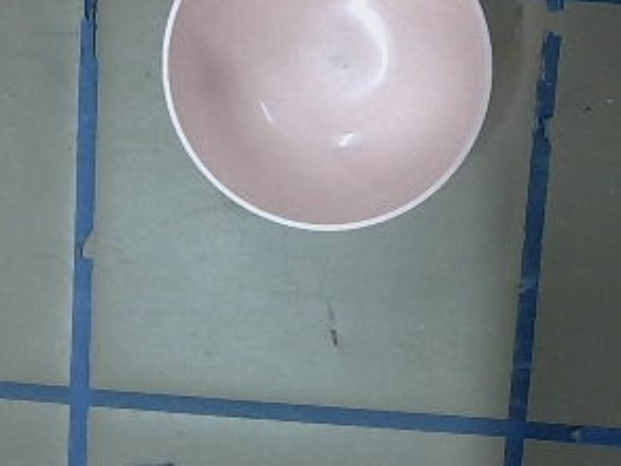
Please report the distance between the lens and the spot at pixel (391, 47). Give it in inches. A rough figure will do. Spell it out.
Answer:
Nineteen inches
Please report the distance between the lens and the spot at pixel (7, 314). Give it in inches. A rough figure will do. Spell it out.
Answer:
Twenty-two inches
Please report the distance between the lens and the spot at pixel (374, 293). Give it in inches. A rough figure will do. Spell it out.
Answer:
Twenty-one inches
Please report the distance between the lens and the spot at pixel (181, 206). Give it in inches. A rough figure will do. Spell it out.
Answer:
Twenty-one inches
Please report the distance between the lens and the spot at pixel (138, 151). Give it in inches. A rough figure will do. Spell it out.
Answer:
Twenty-one inches
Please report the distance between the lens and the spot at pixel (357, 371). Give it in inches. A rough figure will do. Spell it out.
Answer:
Twenty-one inches
